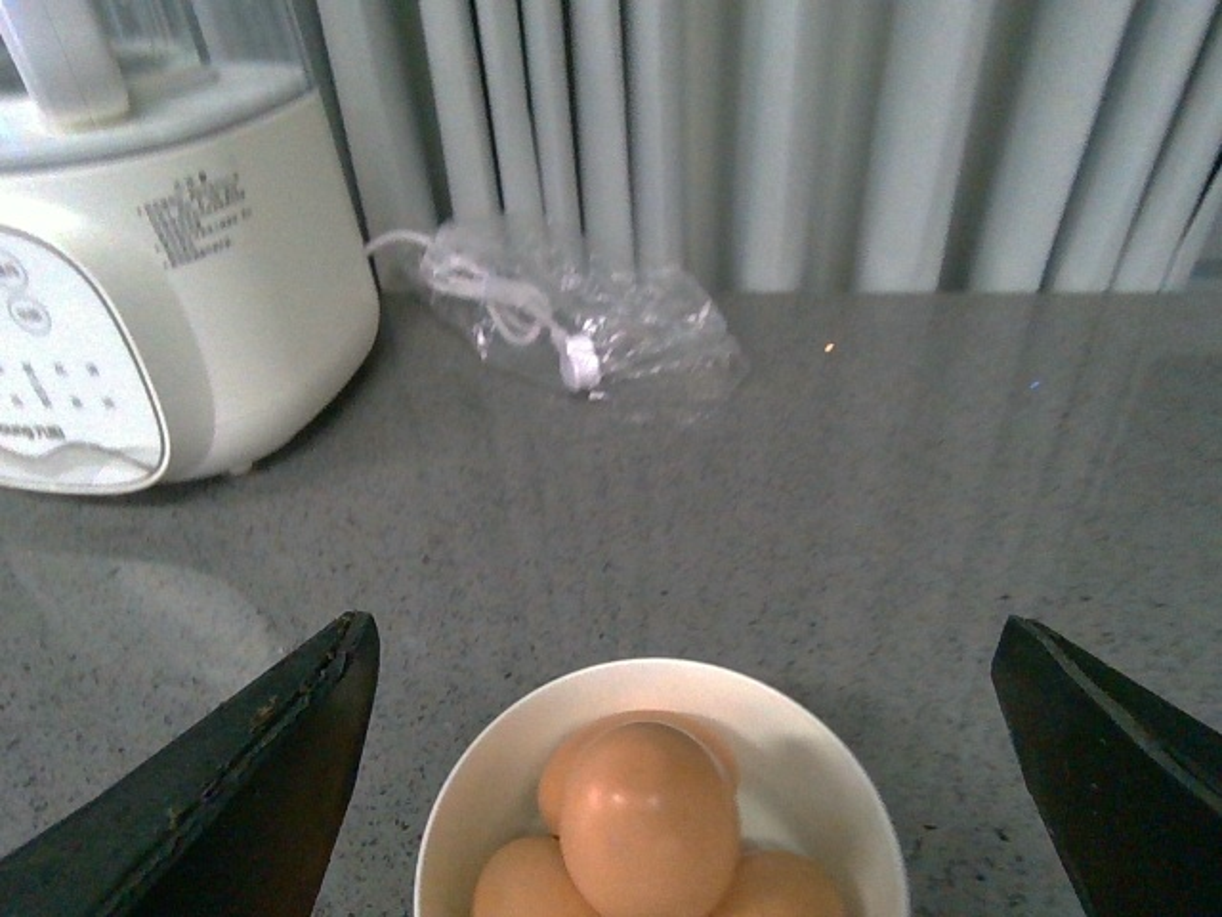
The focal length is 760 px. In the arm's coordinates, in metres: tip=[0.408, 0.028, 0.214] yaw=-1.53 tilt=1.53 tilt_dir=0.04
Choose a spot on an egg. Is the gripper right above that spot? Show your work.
Egg: at (648, 812)
Going straight down, the gripper lands: below the image
Error right in the image ≈ -0.007 m
Error up in the image ≈ 0.025 m
Image right, in the arm's axes = (cos(yaw), sin(yaw)) = (cos(-1.53), sin(-1.53)) = (0.041, -0.999)
Image up, in the arm's axes = (-sin(yaw), cos(yaw)) = (0.999, 0.041)
Move = error right × image right + error up × image up = -0.007 × (0.041, -0.999) + 0.025 × (0.999, 0.041) = (0.025, 0.008) m
Goal = tip + move = (0.408, 0.028) + (0.025, 0.008) = (0.433, 0.036) m
Distance to move = √(0.025² + 0.008²) = 0.026 m
Lined up (within 0.02 m)? 0.026 ≥ 0.02, so no
